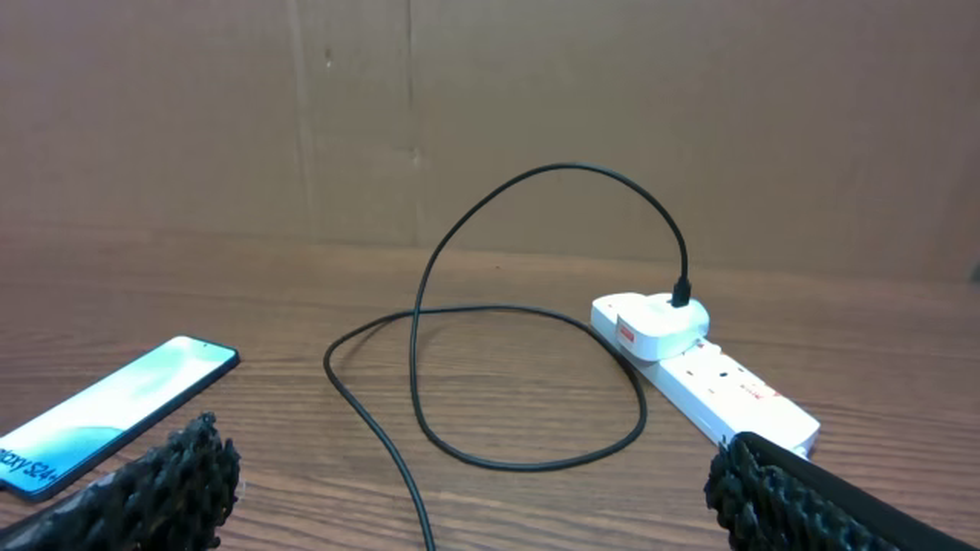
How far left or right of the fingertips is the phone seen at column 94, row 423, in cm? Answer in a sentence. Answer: The side offset from the fingertips to the phone seen at column 94, row 423 works out to 27.4 cm to the left.
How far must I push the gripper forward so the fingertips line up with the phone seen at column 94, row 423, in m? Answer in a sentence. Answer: Looking down the gripper's axis, the fingertips are behind the phone seen at column 94, row 423 by 0.195 m.
